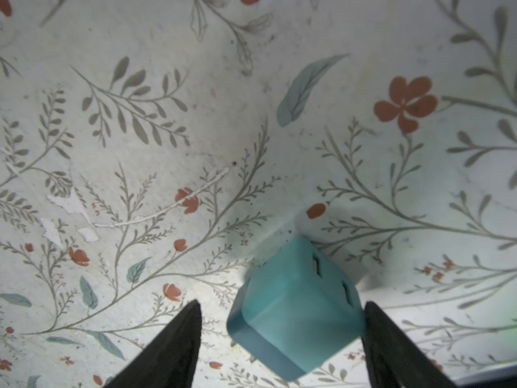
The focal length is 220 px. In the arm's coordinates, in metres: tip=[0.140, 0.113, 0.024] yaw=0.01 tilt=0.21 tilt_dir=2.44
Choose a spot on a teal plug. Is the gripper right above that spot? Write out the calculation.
Teal plug: pixel (296, 316)
Going straight down, the gripper lands at: (279, 313)
Error right in the picture ≈ 0.008 m
Error up in the picture ≈ 0.009 m
Picture right, in the arm's axes = (cos(yaw), sin(yaw)) = (cos(0.01), sin(0.01)) = (1.000, 0.010)
Picture up, in the arm's axes = (-sin(yaw), cos(yaw)) = (-0.010, 1.000)
Move = error right × picture right + error up × picture up = 0.008 × (1.000, 0.010) + 0.009 × (-0.010, 1.000) = (0.008, 0.009) m
Goal = tip + move = (0.140, 0.113) + (0.008, 0.009) = (0.148, 0.122) m
Distance to move = √(0.008² + 0.009²) = 0.012 m
Lined up (within 0.02 m)? 0.012 < 0.02, so yes
